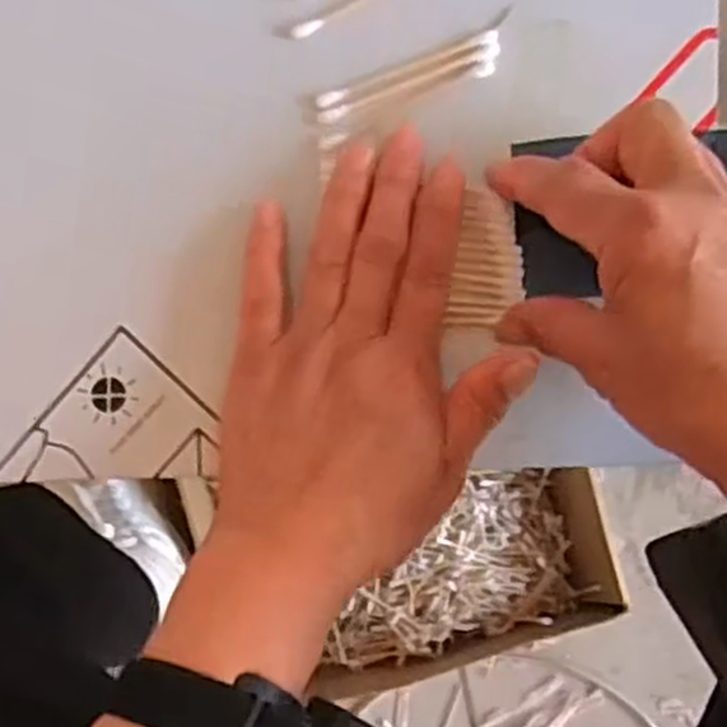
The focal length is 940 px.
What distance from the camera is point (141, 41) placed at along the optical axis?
0.39m

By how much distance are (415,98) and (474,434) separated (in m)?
0.13

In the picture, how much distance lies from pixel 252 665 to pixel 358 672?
51.1cm

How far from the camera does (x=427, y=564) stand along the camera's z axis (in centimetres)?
75.2

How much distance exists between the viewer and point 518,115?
377 mm

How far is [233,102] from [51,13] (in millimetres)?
78

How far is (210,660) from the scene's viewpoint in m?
0.29

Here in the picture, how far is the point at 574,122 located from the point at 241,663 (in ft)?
0.77

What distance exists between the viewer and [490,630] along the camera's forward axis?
2.509 ft

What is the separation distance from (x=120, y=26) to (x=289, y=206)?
96 mm

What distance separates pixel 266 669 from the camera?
11.67 inches

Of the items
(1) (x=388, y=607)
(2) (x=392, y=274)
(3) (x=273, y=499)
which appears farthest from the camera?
(1) (x=388, y=607)

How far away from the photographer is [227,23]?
387 millimetres

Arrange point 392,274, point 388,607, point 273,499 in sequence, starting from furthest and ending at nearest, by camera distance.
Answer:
point 388,607 > point 392,274 > point 273,499

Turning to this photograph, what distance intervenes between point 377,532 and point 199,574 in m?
0.06

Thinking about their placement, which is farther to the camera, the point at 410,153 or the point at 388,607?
the point at 388,607

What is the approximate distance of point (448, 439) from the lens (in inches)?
13.33

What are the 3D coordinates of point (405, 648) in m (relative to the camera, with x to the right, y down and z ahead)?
(0.035, 0.239, 0.760)

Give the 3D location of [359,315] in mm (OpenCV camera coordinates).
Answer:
(-1, -16, 353)

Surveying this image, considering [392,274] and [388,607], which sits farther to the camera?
[388,607]

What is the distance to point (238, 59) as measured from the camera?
0.39 metres

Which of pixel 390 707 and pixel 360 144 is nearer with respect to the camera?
pixel 360 144

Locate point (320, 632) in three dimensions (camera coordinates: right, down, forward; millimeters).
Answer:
(-15, 93, 314)
